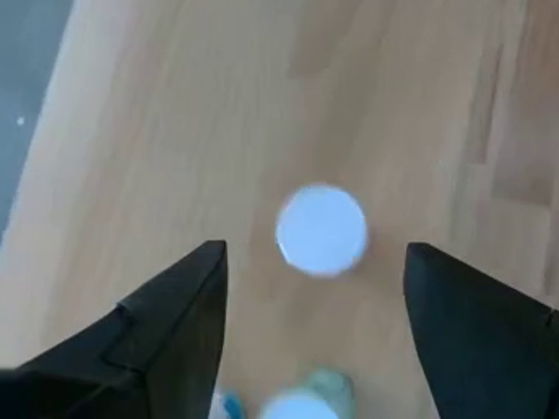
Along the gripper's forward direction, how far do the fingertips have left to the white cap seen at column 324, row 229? ~0.045 metres
